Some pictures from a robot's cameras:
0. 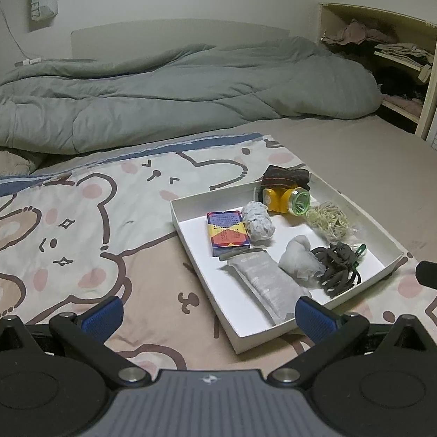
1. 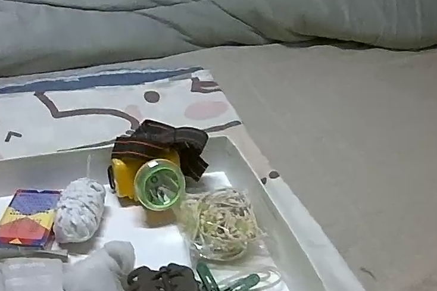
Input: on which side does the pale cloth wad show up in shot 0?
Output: right
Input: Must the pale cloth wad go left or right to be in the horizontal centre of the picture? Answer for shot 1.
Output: right
